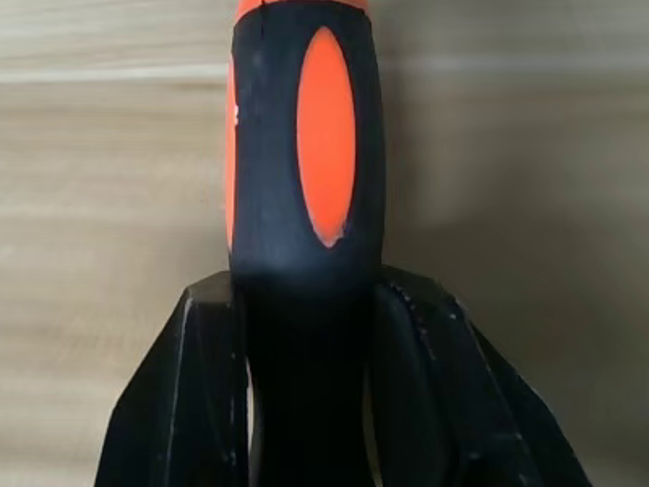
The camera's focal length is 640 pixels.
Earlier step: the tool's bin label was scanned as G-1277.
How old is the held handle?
The photo can't show how old the handle is.
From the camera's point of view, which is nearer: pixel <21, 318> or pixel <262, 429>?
pixel <262, 429>
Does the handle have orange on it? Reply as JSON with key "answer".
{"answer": "yes"}
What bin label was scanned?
G-1277
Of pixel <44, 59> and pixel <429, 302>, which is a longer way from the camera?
pixel <44, 59>
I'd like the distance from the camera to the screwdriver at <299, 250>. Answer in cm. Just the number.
8.6
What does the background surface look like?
Light wood grain
